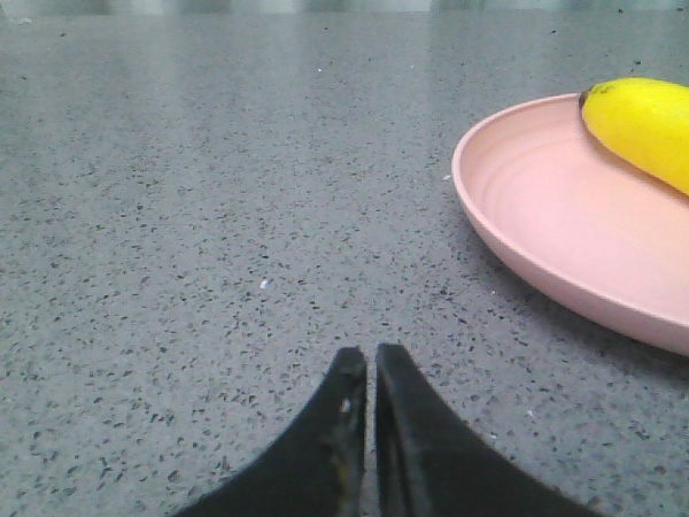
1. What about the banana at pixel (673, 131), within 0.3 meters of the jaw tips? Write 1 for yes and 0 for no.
1
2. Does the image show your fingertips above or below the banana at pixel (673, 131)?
below
